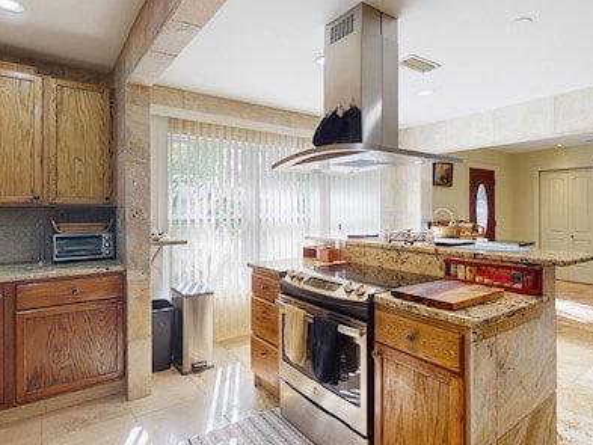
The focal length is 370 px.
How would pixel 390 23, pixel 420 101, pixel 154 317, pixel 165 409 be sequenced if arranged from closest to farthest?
pixel 390 23 < pixel 165 409 < pixel 154 317 < pixel 420 101

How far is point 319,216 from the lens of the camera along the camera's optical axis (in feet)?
15.7

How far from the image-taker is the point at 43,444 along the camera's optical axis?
228 cm

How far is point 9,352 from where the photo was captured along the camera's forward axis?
2435mm

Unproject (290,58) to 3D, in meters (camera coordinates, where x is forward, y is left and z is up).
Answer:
(2.75, 0.04, 1.24)

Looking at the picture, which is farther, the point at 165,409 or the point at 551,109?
the point at 551,109

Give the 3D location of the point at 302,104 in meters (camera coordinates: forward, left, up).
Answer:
(3.96, -0.07, 1.28)

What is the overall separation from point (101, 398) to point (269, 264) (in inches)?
60.0

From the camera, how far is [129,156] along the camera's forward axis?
2.67m

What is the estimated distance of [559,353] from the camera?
11.2ft

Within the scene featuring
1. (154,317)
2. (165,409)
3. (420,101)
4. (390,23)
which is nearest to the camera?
(390,23)

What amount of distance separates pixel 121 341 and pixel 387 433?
1986mm

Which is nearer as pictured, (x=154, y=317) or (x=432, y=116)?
(x=154, y=317)

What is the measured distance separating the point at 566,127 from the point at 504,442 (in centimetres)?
316

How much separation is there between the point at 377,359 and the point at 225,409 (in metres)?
1.37

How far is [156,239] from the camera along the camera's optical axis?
3.33 m

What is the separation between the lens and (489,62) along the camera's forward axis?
9.08ft

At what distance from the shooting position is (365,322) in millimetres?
1827

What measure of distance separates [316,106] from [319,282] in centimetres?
248

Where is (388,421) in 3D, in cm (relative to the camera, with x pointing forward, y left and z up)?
(175, -44, -93)

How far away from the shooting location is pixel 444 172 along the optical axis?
6.25m

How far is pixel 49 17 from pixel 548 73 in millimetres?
3664

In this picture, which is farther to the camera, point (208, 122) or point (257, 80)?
point (208, 122)
